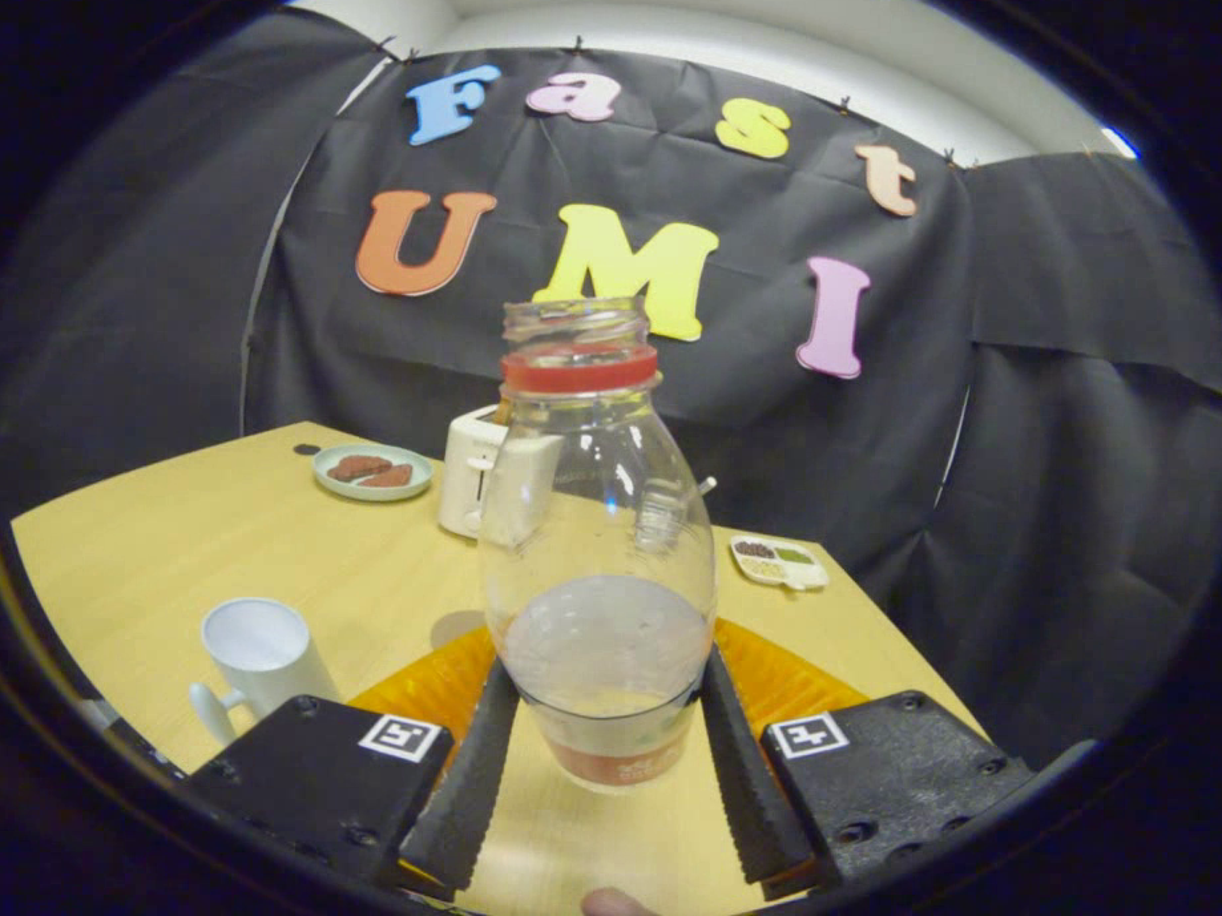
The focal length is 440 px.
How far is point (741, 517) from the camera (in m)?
0.882
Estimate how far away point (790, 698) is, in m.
0.084
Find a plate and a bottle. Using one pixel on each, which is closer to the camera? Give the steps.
Plate: at (347, 488), depth: about 55.5 cm
Bottle: at (596, 525), depth: about 8.7 cm
Depths: 8.7 < 55.5
Closer: bottle
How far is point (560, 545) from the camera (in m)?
0.087
